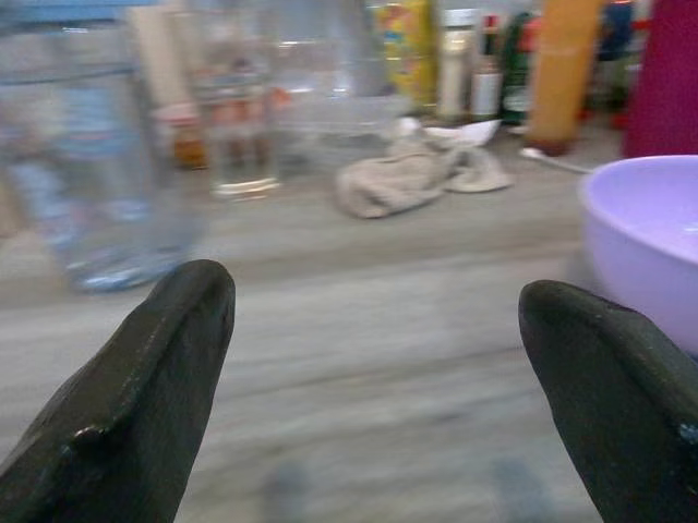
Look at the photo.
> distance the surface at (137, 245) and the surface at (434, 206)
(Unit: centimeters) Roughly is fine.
About 21 cm, straight-line.
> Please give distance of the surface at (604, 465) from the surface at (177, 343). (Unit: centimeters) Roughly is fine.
I get 7 cm.
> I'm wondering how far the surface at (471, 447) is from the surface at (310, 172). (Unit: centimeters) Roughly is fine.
Just about 32 cm.
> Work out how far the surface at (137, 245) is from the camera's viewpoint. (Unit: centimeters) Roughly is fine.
It's roughly 25 cm from the lens.
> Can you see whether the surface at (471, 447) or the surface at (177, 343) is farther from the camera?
the surface at (471, 447)
